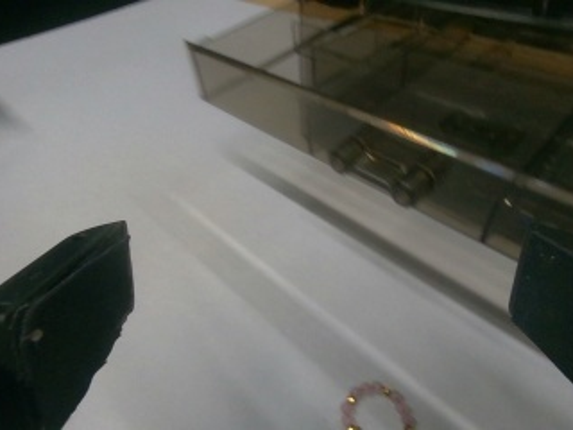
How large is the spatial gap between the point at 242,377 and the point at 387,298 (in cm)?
7.6

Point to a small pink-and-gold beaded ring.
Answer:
(378, 409)

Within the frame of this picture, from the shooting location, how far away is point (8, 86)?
0.39 m

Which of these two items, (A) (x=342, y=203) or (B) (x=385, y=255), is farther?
(A) (x=342, y=203)

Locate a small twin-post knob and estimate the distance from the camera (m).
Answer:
(382, 169), 0.126 m

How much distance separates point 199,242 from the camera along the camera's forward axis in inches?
8.66

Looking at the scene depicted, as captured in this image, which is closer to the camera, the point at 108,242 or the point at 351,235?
the point at 108,242

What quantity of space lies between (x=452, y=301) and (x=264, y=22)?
16.7cm

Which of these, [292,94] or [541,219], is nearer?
[541,219]

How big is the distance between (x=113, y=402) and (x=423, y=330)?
136 mm

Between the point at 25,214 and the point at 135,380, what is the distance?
0.489 ft

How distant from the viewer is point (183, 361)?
0.17m

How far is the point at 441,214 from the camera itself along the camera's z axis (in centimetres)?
12.4

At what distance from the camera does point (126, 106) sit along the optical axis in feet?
1.12

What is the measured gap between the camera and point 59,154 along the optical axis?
0.957 ft

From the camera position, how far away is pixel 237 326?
7.11 inches

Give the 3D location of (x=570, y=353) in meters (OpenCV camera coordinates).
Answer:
(0.055, 0.027, 0.075)

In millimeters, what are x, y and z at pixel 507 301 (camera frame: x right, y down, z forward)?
(103, 41, 182)

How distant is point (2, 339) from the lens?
54 mm
